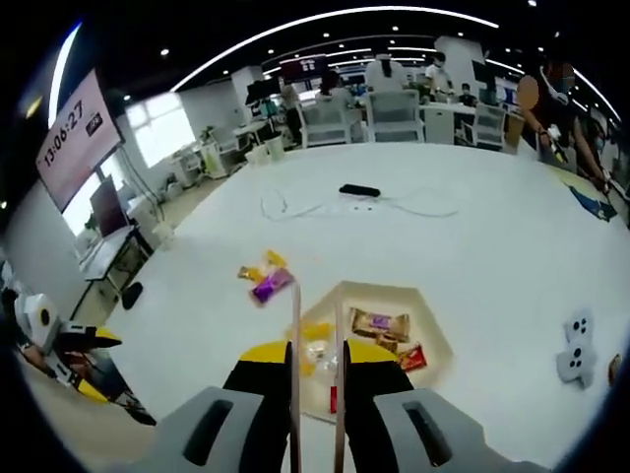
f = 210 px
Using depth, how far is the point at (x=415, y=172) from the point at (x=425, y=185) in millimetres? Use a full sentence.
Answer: Measured in 3D, the distance from the point at (x=415, y=172) to the point at (x=425, y=185) is 90 mm.
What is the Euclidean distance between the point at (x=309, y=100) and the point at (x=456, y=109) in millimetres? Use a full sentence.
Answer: Between the point at (x=309, y=100) and the point at (x=456, y=109), the distance is 1812 mm.
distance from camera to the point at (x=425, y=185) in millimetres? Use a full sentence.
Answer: From the lens, the point at (x=425, y=185) is about 522 mm away.
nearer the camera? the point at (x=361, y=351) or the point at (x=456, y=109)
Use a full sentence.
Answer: The nearer to the camera, of the point at (x=361, y=351) and the point at (x=456, y=109), is the point at (x=361, y=351).
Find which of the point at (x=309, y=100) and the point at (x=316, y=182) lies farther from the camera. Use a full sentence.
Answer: Between the point at (x=309, y=100) and the point at (x=316, y=182), the one lying at greater depth is the point at (x=309, y=100).
